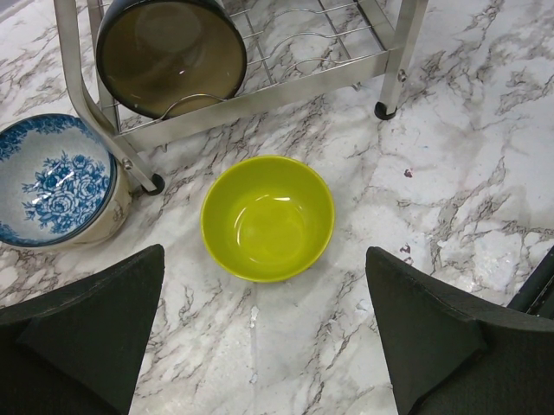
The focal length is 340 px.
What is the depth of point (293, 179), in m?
0.315
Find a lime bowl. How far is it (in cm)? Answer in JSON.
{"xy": [267, 219], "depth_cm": 32.9}
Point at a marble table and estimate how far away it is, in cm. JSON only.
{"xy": [467, 156], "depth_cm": 34.4}
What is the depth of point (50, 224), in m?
0.310
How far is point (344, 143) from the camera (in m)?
0.362
